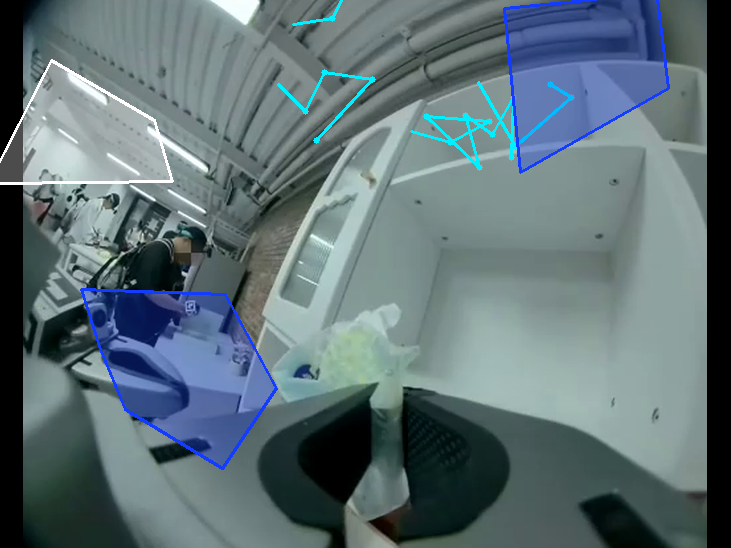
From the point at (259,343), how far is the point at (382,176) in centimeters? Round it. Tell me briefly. Roughly 48 cm in a straight line.
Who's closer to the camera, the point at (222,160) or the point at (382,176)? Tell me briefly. The point at (382,176) is closest.
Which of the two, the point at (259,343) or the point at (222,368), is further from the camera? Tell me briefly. The point at (222,368) lies farther out.
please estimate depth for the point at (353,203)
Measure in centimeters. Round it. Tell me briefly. 41 cm, roughly.
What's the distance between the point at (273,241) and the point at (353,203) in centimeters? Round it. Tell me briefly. ~194 cm
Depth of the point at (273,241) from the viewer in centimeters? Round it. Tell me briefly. Approximately 208 cm.
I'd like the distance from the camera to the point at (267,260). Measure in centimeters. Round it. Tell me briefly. It's about 197 cm away.
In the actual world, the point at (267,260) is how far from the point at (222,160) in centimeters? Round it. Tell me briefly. They're about 220 cm apart.
